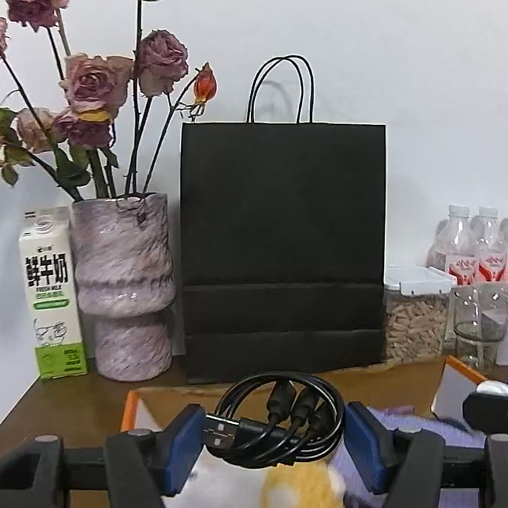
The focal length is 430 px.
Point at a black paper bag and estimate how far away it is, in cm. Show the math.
Location: (282, 252)
Edge pixels: (179, 252), (384, 252)
Span in the image = 384 − 179 = 205 px
True span ≈ 25.6 cm
Depth = focal length × true span ÷ span in the image = 430 × 25.6 ÷ 205 = 53.7 cm
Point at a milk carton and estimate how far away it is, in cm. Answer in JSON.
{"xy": [53, 294], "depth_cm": 51.6}
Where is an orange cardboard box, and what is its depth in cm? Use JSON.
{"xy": [132, 402], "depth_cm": 34.5}
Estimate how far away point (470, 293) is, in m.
0.581
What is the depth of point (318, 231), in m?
0.517
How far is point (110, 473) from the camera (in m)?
0.079
